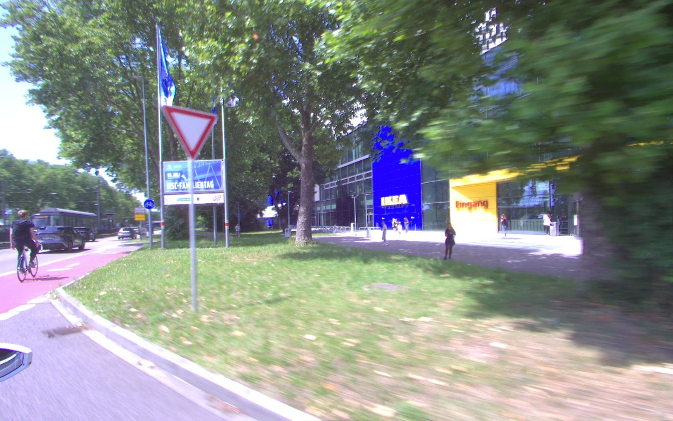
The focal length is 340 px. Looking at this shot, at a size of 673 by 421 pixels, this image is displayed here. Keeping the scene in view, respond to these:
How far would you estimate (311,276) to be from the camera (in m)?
7.69

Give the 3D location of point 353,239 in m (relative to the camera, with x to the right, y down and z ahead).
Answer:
(1.47, 1.97, 31.40)

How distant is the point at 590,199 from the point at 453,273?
14.5 ft

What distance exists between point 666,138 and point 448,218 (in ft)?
125

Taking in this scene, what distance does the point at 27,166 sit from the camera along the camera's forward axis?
73945 mm

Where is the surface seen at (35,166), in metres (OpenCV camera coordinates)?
(-66.30, -10.67, 75.62)

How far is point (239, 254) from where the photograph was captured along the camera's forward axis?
12.8m

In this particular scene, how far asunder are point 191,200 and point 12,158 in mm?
82921

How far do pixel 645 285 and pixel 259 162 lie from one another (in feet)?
167

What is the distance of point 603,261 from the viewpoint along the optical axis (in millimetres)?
4846

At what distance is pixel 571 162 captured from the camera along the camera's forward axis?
4.35 m

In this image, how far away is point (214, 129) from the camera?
219 inches

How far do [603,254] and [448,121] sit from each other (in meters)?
3.12

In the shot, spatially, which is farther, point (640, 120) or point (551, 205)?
point (551, 205)

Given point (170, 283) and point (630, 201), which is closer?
point (630, 201)

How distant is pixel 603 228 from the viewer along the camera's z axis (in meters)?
4.85

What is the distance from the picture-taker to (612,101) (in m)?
3.42

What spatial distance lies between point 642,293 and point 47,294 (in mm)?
10294

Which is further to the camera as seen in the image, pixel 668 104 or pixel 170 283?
pixel 170 283

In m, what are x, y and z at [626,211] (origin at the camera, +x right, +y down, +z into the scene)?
(3.56, -0.07, 4.22)

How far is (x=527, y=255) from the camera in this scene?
52.0ft

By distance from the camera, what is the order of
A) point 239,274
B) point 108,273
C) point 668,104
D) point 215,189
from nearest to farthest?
point 668,104, point 239,274, point 108,273, point 215,189

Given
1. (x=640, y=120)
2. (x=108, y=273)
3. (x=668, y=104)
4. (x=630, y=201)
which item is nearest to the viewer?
(x=668, y=104)
